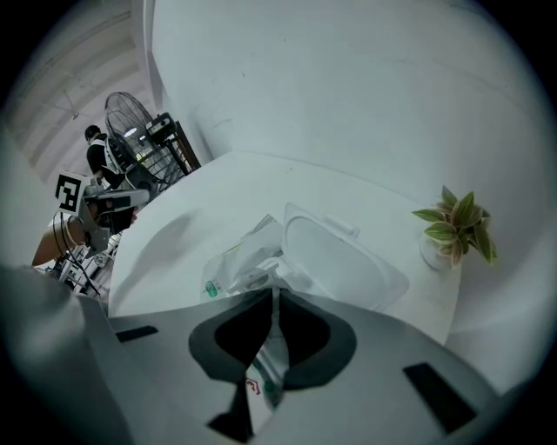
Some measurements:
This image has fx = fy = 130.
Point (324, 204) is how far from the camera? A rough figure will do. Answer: 8 in
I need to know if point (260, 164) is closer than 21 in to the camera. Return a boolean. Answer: true
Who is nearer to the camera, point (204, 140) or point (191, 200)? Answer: point (191, 200)
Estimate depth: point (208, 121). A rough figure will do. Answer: 21 in
